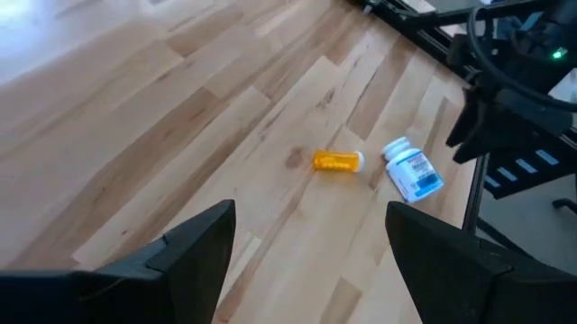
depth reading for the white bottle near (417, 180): 37.4 centimetres
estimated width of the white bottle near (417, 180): 5.3 centimetres
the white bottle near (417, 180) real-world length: 8.3 centimetres
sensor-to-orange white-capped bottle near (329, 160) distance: 37.2 centimetres
